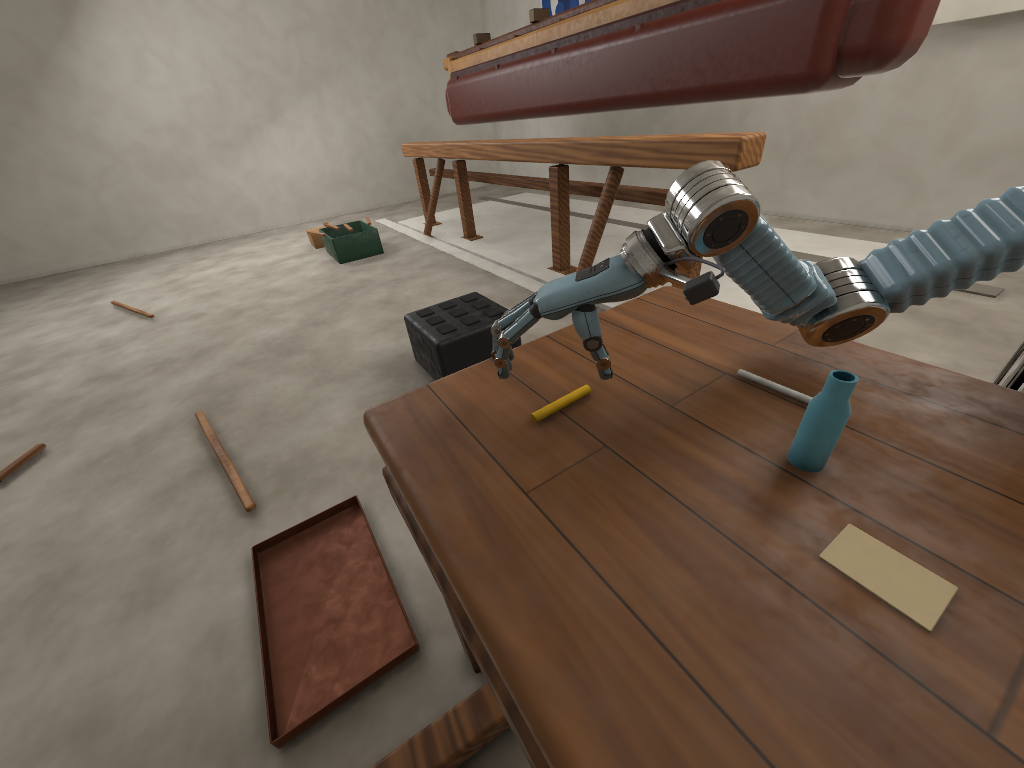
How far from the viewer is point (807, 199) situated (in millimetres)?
3719

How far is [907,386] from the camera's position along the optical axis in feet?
1.697

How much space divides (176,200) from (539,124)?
210.53 inches

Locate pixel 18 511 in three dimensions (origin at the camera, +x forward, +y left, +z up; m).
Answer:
(1.593, 1.993, -0.515)

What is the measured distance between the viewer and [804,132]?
11.640 ft

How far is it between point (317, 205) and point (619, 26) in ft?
17.172

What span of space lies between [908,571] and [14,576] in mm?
2312

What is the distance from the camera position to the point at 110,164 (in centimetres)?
490.1

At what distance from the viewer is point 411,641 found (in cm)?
104.3

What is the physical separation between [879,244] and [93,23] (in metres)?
8.148

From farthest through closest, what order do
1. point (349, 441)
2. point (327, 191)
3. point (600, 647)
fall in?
point (327, 191) → point (349, 441) → point (600, 647)

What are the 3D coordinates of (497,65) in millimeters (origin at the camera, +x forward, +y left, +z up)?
(3862, 142, 3119)

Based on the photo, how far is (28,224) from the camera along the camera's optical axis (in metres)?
4.750

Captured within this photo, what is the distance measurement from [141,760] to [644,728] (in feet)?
4.230

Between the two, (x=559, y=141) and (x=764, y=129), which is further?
(x=764, y=129)

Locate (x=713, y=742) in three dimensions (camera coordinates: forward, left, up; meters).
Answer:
(0.254, -0.130, -0.231)

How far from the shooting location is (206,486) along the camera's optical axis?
160.5 cm

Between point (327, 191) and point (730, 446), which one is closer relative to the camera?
point (730, 446)

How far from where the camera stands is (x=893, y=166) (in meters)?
3.160

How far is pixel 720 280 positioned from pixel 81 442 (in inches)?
150.16

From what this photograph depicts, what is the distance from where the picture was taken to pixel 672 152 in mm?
2001

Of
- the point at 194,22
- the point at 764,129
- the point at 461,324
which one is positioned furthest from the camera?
the point at 194,22
